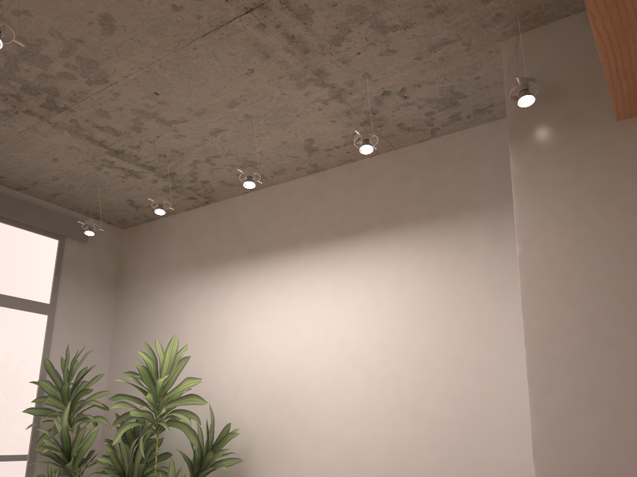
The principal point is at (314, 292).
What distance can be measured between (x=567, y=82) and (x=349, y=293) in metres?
1.86

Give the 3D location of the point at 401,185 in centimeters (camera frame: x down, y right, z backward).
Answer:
(-73, 60, -377)

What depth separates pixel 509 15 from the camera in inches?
103

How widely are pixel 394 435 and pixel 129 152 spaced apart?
2701mm

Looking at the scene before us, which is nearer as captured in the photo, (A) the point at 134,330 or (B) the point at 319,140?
(B) the point at 319,140

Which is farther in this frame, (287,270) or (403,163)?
(287,270)

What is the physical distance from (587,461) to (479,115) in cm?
218

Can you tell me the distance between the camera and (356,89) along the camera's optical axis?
3.19 m

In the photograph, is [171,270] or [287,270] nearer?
[287,270]

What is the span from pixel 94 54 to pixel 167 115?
622 mm

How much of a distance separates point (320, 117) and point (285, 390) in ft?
6.22

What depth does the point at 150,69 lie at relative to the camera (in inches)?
120

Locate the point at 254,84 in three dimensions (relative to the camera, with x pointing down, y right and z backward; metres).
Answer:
(-1.19, -0.34, -3.16)

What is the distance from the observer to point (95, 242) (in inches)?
206

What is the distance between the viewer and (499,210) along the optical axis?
334 centimetres

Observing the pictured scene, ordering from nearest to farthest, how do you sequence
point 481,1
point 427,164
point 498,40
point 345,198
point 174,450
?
point 481,1
point 498,40
point 427,164
point 345,198
point 174,450

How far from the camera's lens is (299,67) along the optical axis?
3005mm

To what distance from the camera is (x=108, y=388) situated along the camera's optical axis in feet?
16.8

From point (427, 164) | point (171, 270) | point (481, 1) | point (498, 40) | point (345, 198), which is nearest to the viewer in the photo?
point (481, 1)

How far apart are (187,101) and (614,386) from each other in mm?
2748

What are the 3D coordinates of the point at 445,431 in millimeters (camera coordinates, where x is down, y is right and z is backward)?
(824, 772, -3235)

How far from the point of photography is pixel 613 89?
7.07 ft

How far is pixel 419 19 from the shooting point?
2.64 meters
